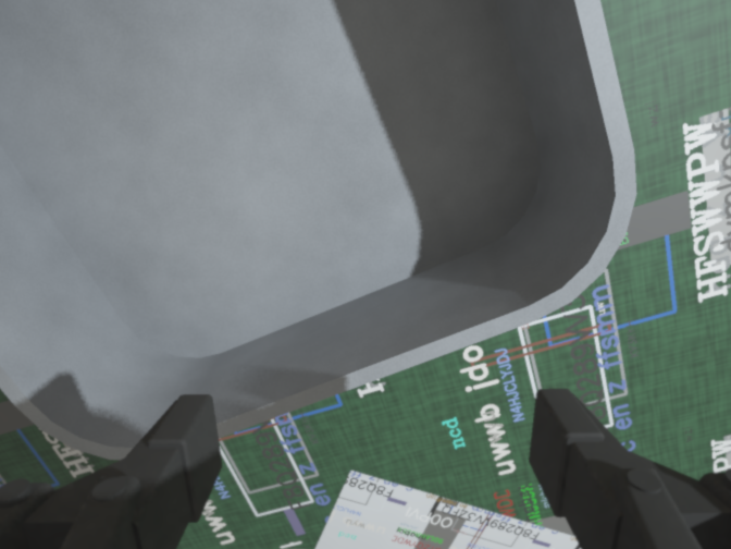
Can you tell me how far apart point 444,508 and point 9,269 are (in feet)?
0.824

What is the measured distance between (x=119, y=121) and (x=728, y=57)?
254mm

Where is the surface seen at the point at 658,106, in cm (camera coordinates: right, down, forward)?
(12.4, -7.1, 19.2)

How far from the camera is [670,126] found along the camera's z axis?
0.195 meters

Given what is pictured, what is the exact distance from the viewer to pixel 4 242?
0.597 ft

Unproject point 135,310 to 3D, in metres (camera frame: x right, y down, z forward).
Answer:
(-0.113, 0.018, 0.225)

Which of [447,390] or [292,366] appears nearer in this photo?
[292,366]

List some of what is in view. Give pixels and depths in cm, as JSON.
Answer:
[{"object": "bin", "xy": [279, 186], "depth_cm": 20.3}]

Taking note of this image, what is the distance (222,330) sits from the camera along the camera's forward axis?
0.228 metres

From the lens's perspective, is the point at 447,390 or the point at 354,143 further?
the point at 447,390

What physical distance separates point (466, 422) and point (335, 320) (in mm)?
100

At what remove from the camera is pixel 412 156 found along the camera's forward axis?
198 mm

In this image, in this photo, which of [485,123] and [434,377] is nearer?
[485,123]

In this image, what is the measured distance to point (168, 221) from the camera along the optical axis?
0.687 ft

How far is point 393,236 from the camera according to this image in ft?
0.691

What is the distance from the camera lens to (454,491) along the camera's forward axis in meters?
0.267

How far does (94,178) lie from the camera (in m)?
0.203

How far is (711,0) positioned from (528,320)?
0.150 metres
